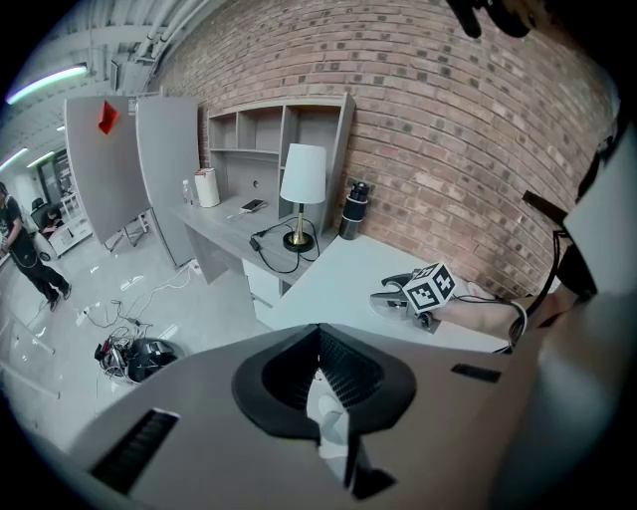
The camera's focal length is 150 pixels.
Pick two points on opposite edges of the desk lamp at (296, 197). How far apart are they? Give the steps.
Actual size ≈ 14.1 cm
Endpoints: (280, 196), (323, 201)
Apparent size = √((323 - 280)² + (201 - 196)²) = 43 px
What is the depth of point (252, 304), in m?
1.112
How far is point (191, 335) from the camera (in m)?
0.812
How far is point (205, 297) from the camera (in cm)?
106.9
